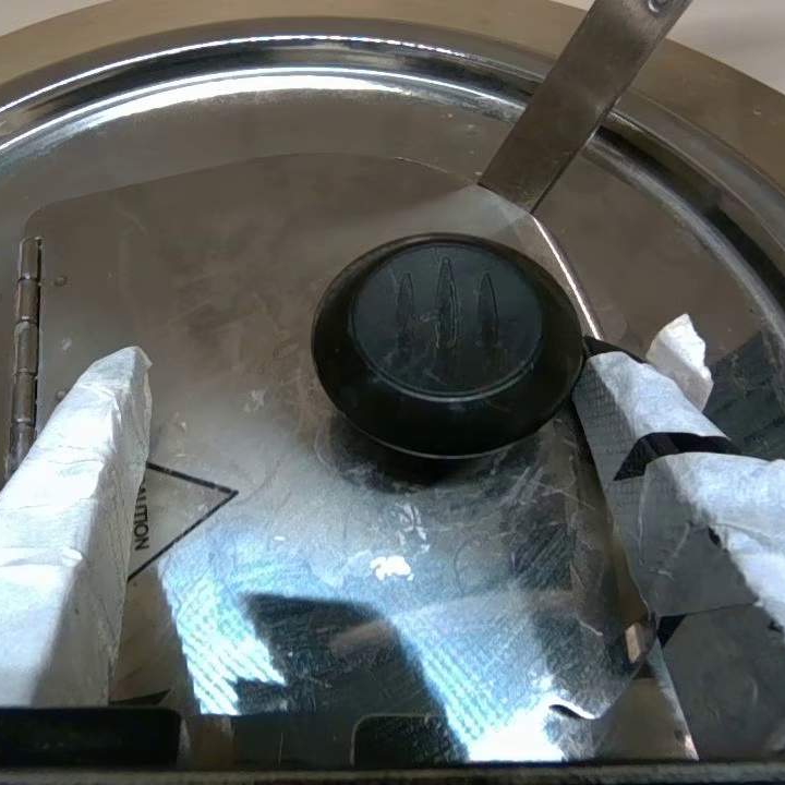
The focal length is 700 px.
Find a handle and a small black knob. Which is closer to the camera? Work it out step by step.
Handle: pixel (576, 98), depth: about 13.7 cm
Small black knob: pixel (448, 345), depth: about 11.0 cm
Compare the depths: 11.0 < 13.7
Closer: small black knob
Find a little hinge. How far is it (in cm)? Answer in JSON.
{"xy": [25, 326], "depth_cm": 14.3}
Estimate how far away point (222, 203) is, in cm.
16.1
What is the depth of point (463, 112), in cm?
17.7
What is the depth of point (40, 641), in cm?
6.8
